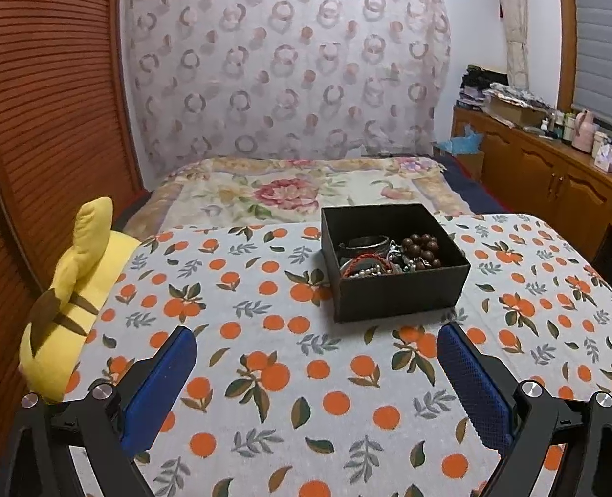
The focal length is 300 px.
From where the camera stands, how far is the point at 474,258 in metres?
0.35

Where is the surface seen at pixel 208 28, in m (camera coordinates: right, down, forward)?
(-0.673, -1.470, 1.541)

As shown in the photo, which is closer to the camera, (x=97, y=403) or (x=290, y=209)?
(x=97, y=403)

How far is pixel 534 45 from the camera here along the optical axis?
127.7 cm

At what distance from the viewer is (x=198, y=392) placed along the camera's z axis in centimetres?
21.7

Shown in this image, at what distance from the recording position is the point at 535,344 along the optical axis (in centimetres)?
22.9

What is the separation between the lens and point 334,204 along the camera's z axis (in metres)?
1.10

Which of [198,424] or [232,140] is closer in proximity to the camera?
[198,424]

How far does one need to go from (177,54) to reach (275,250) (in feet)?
6.57

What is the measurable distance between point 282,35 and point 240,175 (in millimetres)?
1142

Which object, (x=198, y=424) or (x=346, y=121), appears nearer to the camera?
(x=198, y=424)

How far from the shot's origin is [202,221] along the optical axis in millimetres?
960

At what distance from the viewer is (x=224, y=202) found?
3.660 ft

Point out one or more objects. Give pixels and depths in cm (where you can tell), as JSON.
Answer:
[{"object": "black open box", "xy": [395, 284], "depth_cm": 25.3}, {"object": "floral blanket", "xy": [297, 188], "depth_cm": 121.1}, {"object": "slatted wooden wardrobe", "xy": [25, 105]}, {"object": "orange-print cloth", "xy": [268, 379], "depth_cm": 23.0}, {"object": "yellow plush toy", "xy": [69, 301], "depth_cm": 40.6}]

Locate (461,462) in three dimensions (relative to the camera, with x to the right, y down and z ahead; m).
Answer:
(0.110, 0.156, 0.155)

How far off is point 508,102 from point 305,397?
1.92 m

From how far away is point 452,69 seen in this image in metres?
1.80

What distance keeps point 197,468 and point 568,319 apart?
0.40m
